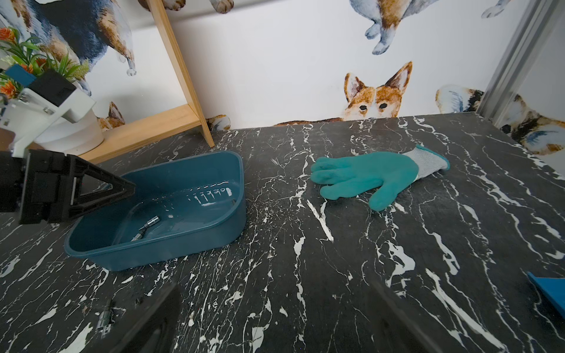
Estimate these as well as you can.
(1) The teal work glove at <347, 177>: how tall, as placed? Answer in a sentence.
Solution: As it sits, the teal work glove at <347, 177> is 26 mm tall.
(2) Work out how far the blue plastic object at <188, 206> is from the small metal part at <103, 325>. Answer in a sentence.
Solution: As the crow flies, the blue plastic object at <188, 206> to the small metal part at <103, 325> is 183 mm.
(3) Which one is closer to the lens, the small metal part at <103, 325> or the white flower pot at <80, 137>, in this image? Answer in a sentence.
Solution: Comparing the small metal part at <103, 325> with the white flower pot at <80, 137>, the nearer to the camera is the small metal part.
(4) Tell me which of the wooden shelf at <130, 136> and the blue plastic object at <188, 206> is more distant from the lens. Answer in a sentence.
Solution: Of the wooden shelf at <130, 136> and the blue plastic object at <188, 206>, the camera is farther from the wooden shelf.
